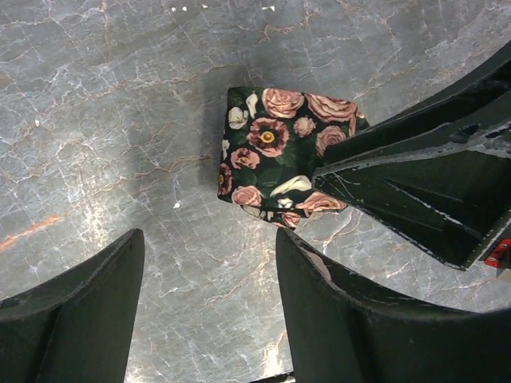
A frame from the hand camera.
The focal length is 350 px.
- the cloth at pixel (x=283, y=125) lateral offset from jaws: right by 4.3 centimeters
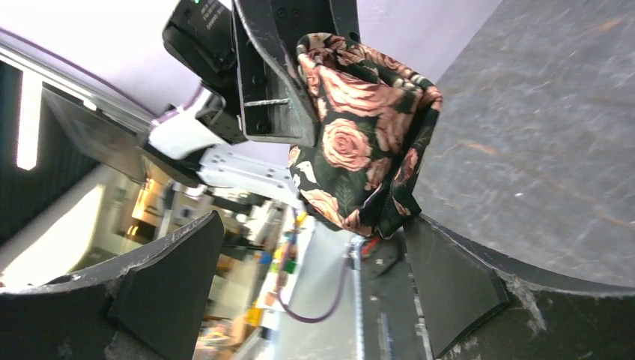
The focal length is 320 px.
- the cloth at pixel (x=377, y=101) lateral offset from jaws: right by 2.5 centimeters
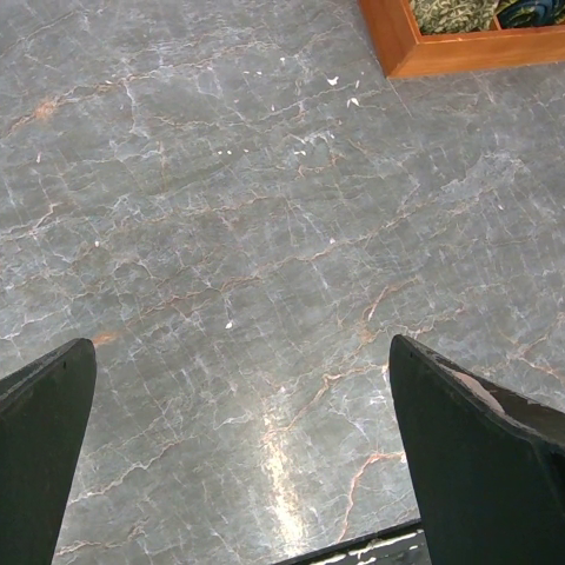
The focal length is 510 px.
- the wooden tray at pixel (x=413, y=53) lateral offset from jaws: right by 13.9 centimeters
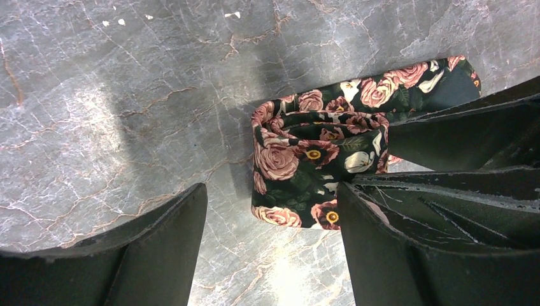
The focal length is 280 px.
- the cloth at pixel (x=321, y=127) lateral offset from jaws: right by 2.9 centimeters
